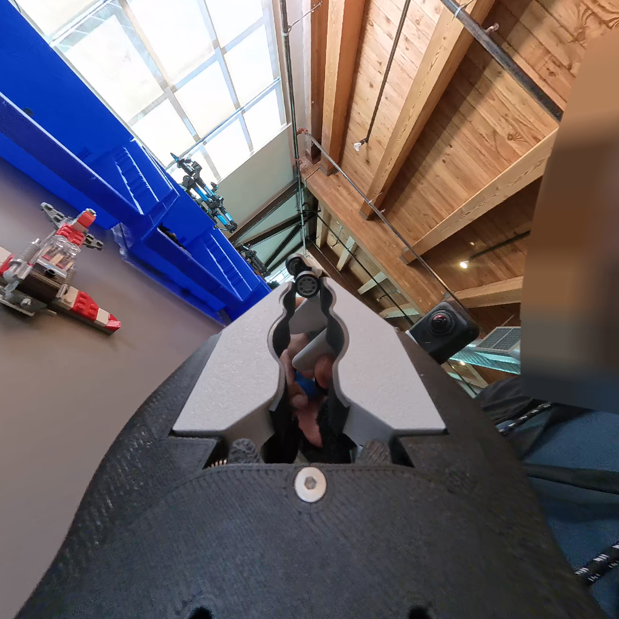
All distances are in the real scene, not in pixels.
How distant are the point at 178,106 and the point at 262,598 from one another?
396.2 cm

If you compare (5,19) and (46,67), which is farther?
(46,67)

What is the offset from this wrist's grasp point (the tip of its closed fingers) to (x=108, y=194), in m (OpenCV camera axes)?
(-0.239, -0.120, 0.155)

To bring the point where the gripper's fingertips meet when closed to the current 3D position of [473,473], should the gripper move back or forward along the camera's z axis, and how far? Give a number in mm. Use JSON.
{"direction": "back", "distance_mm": 97}

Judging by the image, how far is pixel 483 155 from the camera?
274.3cm

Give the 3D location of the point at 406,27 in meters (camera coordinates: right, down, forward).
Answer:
(0.929, -2.710, 2.500)

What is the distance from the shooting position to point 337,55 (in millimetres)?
2978

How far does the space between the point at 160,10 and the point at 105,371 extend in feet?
11.280

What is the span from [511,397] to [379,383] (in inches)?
13.70

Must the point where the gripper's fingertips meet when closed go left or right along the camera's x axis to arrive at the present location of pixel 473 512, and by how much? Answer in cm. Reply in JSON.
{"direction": "right", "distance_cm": 2.9}

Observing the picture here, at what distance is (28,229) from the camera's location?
0.707 ft

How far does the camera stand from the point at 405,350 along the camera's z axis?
0.087 meters

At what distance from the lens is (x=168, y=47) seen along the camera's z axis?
2.429 meters

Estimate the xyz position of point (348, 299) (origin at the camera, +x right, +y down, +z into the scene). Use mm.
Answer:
(17, -4, 113)

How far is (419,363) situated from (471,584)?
1.99 inches

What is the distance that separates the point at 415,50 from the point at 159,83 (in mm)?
2571

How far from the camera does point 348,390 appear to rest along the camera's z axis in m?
0.073

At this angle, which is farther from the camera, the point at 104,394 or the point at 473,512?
the point at 104,394

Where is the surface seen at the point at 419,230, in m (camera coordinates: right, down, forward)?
(1.923, -1.375, 4.549)

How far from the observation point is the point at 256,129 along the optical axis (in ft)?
12.981

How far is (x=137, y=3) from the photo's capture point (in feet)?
6.775

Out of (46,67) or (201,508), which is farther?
(46,67)

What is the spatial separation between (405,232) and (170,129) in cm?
398.4

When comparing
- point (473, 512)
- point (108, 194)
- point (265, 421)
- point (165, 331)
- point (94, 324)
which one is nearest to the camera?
point (473, 512)

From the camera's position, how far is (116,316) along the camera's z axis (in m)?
0.229

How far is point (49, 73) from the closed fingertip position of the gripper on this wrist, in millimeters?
583

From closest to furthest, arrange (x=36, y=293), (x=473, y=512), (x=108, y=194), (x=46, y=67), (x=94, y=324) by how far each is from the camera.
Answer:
(x=473, y=512)
(x=36, y=293)
(x=94, y=324)
(x=108, y=194)
(x=46, y=67)
